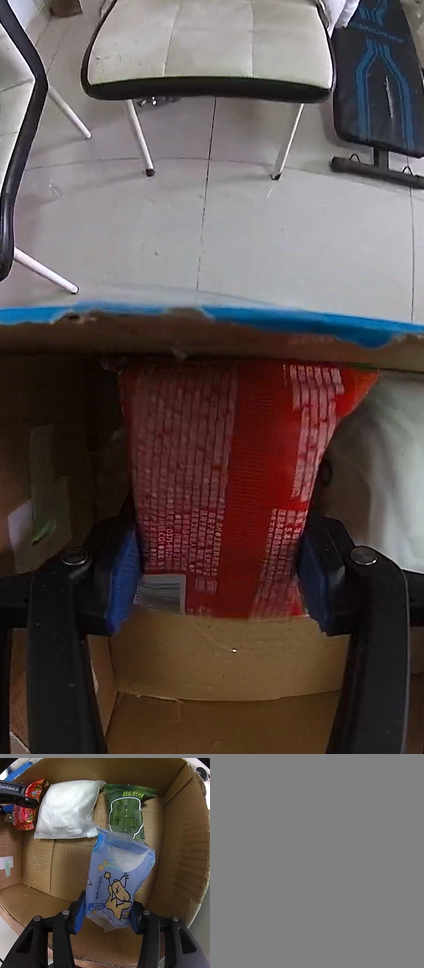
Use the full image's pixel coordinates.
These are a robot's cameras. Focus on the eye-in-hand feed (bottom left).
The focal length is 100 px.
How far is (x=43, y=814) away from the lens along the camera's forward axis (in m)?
0.124

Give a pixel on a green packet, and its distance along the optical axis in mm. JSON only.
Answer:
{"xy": [126, 811], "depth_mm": 120}

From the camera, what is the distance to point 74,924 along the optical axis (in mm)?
62

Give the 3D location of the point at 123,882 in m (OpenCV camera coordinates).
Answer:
(0.015, 0.016, 0.079)

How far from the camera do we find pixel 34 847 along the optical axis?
0.656 feet

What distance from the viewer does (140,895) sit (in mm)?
170

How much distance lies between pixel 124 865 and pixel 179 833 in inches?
3.88

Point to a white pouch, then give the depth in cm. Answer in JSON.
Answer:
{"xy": [68, 809], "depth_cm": 12.4}

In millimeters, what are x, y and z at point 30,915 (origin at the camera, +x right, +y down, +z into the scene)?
(-117, 79, 106)

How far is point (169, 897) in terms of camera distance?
0.107 m

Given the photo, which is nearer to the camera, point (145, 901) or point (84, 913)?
point (84, 913)

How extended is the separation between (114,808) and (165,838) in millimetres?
97

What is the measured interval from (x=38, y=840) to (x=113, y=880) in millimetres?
216

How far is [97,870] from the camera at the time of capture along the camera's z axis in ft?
0.278

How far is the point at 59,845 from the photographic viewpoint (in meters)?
0.188

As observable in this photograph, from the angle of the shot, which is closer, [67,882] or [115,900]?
[115,900]

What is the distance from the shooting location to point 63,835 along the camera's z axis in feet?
0.487

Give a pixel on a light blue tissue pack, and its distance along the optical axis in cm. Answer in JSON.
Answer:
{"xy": [117, 877], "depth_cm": 8.0}

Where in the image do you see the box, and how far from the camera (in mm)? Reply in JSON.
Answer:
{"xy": [183, 854], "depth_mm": 92}

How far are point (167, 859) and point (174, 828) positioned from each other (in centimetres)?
5.0
